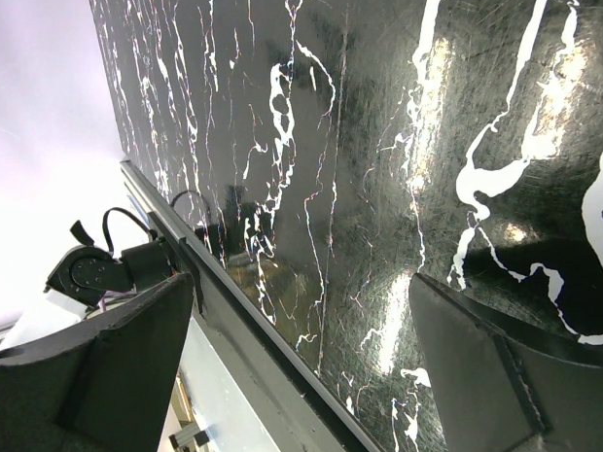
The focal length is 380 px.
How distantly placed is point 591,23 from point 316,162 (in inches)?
5.08

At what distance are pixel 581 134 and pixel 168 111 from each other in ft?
1.228

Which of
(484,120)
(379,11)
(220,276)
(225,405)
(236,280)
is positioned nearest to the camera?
(484,120)

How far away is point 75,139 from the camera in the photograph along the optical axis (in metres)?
0.680

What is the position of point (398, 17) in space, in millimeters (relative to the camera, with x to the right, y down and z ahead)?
(35, -75, 138)

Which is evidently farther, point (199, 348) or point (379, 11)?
point (199, 348)

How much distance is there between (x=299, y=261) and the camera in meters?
0.250

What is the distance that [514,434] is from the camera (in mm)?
75

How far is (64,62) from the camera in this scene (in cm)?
62.1

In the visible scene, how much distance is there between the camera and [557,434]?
0.064 meters

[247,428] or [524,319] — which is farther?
[247,428]

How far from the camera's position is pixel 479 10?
113 mm

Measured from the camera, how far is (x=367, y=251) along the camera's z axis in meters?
0.189

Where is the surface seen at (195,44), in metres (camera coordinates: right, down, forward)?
(-0.082, -0.140, 0.293)

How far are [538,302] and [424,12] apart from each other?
4.10 inches

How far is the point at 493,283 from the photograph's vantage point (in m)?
0.134

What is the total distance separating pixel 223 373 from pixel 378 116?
0.437 m

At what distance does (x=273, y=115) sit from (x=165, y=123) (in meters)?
0.236

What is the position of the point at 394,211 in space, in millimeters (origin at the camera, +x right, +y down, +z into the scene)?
(40, -6, 166)

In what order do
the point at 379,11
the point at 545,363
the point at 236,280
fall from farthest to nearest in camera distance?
the point at 236,280, the point at 379,11, the point at 545,363

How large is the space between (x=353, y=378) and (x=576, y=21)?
20.4 cm

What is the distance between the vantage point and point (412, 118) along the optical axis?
0.473 feet

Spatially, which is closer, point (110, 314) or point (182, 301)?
point (110, 314)
